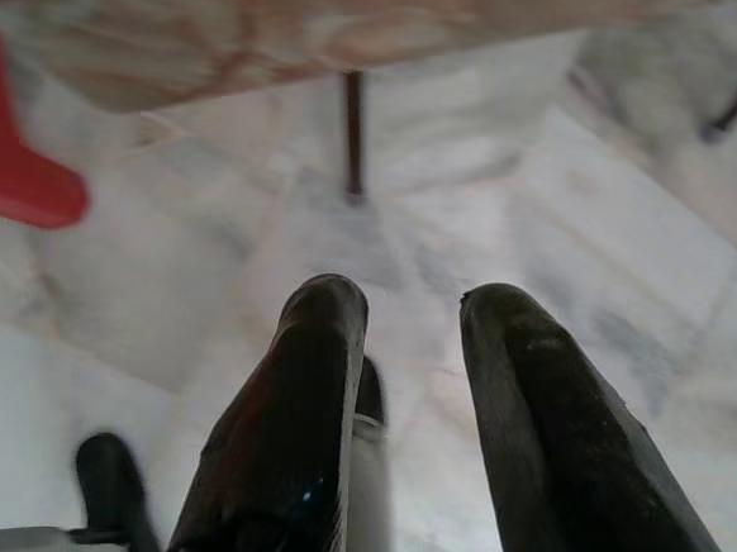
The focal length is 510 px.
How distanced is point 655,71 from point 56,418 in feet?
3.035

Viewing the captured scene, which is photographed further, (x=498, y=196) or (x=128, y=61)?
(x=498, y=196)

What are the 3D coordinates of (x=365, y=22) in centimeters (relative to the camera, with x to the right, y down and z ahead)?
(-0.2, -18.9, 37.8)

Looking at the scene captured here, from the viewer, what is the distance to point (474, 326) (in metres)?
0.090

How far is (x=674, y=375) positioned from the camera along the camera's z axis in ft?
2.115

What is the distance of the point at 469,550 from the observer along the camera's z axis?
2.057ft

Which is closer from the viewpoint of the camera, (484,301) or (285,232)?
(484,301)

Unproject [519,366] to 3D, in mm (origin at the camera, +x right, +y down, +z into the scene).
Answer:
(20, 12, 68)

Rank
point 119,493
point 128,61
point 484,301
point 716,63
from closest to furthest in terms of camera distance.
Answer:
point 484,301
point 128,61
point 119,493
point 716,63

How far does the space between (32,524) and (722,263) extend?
940 millimetres

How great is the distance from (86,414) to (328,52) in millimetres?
539

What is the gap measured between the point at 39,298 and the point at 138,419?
0.665 ft

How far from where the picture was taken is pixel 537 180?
0.662 meters

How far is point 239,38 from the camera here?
0.363 m

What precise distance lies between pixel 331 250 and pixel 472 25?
32.8 cm

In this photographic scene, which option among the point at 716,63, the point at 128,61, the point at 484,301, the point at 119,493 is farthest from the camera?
the point at 716,63

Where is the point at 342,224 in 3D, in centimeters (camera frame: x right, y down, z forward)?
(-3.4, -6.7, 66.2)

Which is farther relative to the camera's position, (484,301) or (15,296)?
(15,296)

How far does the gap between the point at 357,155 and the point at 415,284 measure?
178mm

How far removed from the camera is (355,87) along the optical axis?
522mm

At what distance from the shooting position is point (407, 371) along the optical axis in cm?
64.7

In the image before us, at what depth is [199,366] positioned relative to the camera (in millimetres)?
654

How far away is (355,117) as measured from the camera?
54.6 centimetres
